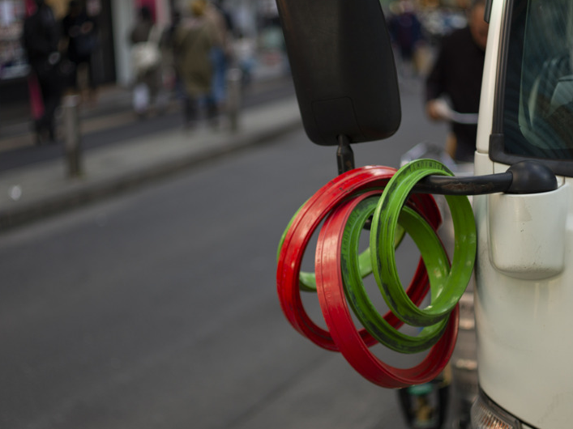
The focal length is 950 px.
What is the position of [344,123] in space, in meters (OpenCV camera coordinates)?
(0.14, -0.22, 2.35)

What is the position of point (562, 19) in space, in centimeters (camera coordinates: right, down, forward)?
(69, -49, 240)

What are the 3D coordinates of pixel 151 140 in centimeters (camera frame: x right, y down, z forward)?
(-205, -112, 1441)

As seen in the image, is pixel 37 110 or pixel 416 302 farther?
pixel 37 110

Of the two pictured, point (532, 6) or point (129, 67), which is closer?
point (532, 6)

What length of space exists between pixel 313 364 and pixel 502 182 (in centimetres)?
369

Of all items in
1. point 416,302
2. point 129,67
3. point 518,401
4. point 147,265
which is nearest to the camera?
point 518,401

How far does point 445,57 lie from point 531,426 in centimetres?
432

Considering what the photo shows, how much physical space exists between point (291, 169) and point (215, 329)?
241 inches

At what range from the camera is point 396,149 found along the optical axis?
42.8 feet

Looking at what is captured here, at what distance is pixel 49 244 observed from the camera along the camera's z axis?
8909 millimetres

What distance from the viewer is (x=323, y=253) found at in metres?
2.27

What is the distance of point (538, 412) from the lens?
7.13ft

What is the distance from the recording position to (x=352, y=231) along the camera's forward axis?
2299 mm

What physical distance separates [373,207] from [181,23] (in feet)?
48.6

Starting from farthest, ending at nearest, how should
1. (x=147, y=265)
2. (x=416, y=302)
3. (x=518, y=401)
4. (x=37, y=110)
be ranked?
(x=37, y=110) > (x=147, y=265) > (x=416, y=302) > (x=518, y=401)

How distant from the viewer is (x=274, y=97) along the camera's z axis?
20505 millimetres

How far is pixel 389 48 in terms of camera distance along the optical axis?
7.58 feet

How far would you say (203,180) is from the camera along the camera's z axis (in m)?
11.9

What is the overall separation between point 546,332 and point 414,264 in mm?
5353

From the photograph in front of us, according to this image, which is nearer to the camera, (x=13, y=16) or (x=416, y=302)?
(x=416, y=302)

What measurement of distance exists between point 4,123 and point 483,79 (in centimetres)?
1508

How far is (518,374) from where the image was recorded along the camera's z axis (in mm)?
2216
